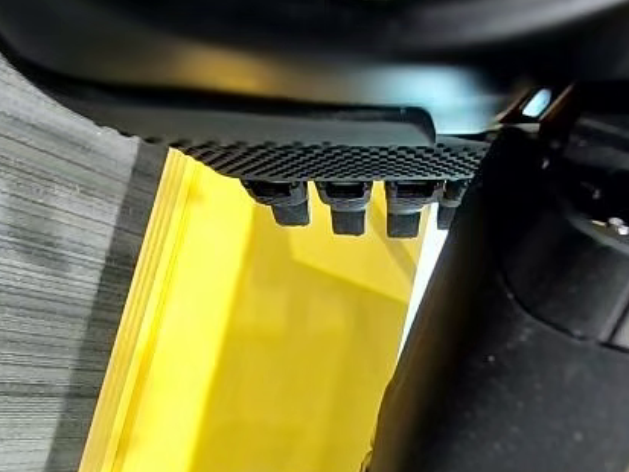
In the real scene, the surface at (96, 197) and the surface at (285, 137) are separated by 61.3 centimetres, point to point.
The image puts the surface at (285, 137) at a depth of 7.3 centimetres.
The surface at (527, 376) appears at a camera distance of 5.7 centimetres.
Of the two, the surface at (96, 197) and the surface at (239, 210), the one nearest the camera is the surface at (239, 210).
The camera depth at the surface at (44, 230) is 59.1 centimetres.
Of the surface at (29, 312) and the surface at (142, 300), nearest the camera position is the surface at (142, 300).
